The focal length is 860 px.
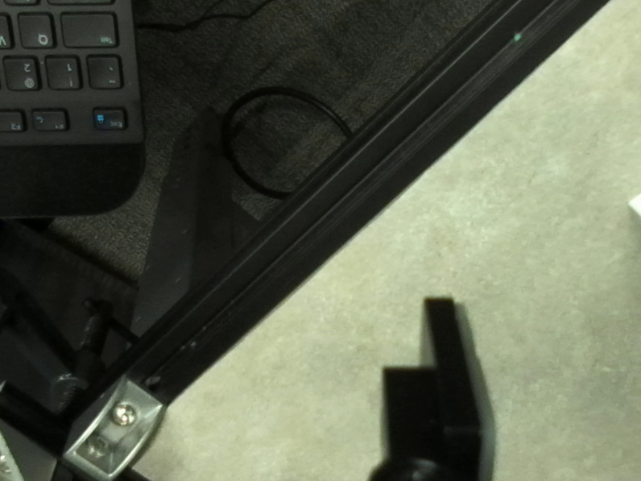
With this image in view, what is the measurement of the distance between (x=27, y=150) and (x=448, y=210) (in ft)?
0.811

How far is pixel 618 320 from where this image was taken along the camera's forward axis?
11.99 inches

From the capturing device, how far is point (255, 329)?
296 mm

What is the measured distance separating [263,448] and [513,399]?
9.4 cm

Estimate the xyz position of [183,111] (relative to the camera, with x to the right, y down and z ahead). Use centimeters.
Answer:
(-19.6, -18.3, 126.2)

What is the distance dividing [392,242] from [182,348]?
84 millimetres

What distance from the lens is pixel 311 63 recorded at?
123.6 centimetres

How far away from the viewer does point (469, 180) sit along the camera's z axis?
0.915ft

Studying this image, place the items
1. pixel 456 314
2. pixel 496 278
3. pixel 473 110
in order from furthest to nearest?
1. pixel 496 278
2. pixel 473 110
3. pixel 456 314

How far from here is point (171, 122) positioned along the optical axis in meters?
1.266

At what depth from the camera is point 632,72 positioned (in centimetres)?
26.8

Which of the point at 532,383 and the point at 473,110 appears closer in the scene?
the point at 473,110

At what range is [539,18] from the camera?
0.874 ft

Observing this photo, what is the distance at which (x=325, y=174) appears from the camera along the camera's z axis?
11.30 inches

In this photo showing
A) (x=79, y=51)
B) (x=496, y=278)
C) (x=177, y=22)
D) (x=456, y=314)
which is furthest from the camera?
(x=177, y=22)

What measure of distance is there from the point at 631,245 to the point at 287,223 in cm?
11.7

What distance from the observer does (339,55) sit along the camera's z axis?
123.5 centimetres

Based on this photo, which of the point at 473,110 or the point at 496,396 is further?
the point at 496,396

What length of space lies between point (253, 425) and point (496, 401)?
9.0cm

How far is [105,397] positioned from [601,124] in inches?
7.59

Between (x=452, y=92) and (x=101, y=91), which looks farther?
(x=101, y=91)

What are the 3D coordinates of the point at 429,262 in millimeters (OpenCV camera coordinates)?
(37, 8, 290)

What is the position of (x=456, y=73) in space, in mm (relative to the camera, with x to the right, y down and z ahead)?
(42, -51, 271)
